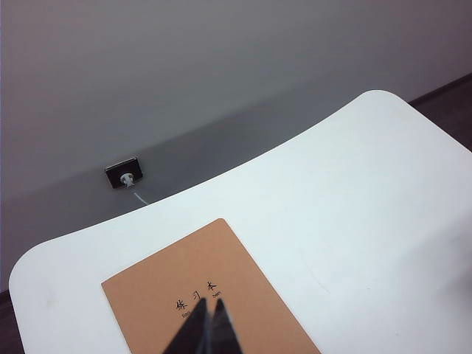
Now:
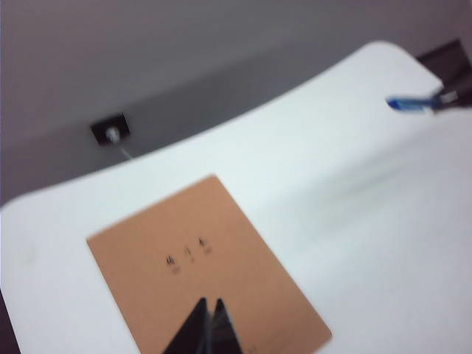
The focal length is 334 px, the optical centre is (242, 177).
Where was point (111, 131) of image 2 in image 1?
[125, 174]
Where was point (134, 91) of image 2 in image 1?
[148, 137]
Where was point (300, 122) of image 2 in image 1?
[303, 167]
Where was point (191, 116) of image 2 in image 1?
[201, 159]
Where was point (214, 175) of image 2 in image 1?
[223, 221]
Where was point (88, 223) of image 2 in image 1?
[103, 266]
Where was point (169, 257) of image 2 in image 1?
[179, 301]
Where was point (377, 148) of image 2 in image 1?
[377, 192]
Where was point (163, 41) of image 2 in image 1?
[176, 92]
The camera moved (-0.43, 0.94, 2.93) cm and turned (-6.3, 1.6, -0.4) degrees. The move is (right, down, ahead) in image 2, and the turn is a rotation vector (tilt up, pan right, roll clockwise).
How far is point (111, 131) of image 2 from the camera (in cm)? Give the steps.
Same point in image 1: (125, 174)
Lens distortion: small
Corrected for the turn = (125, 174) rotated by (6.3, -1.6, 0.4) degrees = (114, 136)
Disparity in y = 136 − 131 = 5 px, too small to triangulate
Estimated depth ≈ 91.0 cm
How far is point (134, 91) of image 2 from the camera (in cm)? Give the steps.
Same point in image 1: (148, 137)
Lens distortion: small
Corrected for the turn = (148, 137) rotated by (6.3, -1.6, 0.4) degrees = (136, 98)
Disparity in y = 98 − 91 = 7 px, too small to triangulate
Estimated depth ≈ 85.0 cm
